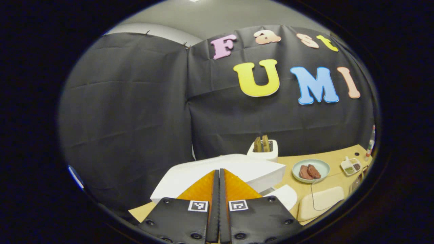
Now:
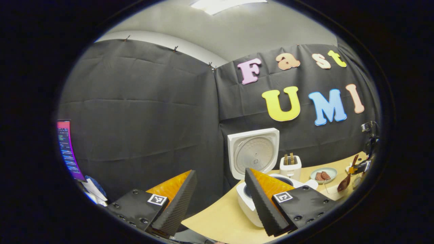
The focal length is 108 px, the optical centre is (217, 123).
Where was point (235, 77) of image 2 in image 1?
[207, 53]
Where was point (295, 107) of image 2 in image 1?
[273, 81]
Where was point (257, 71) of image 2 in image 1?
[230, 46]
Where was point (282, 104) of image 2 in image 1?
[257, 77]
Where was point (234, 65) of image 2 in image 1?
[208, 43]
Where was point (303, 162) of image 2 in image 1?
[282, 149]
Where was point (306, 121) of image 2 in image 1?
[287, 99]
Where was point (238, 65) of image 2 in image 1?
[212, 42]
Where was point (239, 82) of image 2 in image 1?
[210, 57]
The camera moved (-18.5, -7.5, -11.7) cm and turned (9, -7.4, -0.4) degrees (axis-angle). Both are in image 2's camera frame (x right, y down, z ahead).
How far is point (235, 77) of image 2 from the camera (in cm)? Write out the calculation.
Same point in image 1: (207, 53)
Lens distortion: too large to triangulate
Depth ≈ 115.6 cm
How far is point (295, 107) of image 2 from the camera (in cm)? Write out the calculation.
Same point in image 1: (273, 81)
Lens distortion: too large to triangulate
Depth ≈ 72.7 cm
